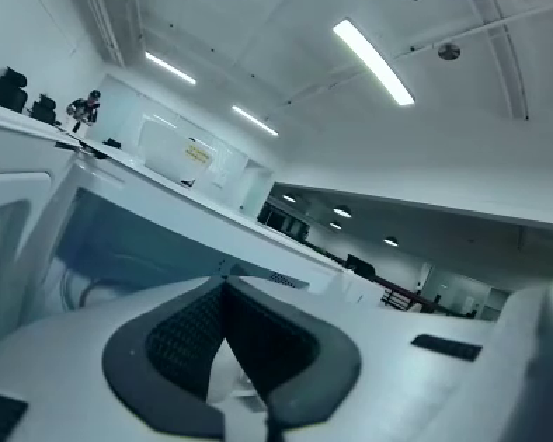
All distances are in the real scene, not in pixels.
how far the spot at (225, 90) from the spot at (94, 226)
approx. 571 centimetres
Please identify which of the spot at (225, 90) and the spot at (73, 2) is nearest the camera.
the spot at (73, 2)
Work out how far the spot at (94, 226) is from the camera's viewpoint.
approx. 29 centimetres
Tell me how far into the scene the spot at (351, 16) sits, measured from the camera.
approx. 189 centimetres
What distance is the spot at (42, 226) from the camera at?
approx. 10 centimetres
How far away from the viewer does the spot at (190, 93) sit?
approx. 446 centimetres
how far is the spot at (351, 16) from the spot at (42, 226) in real life
approx. 326 centimetres
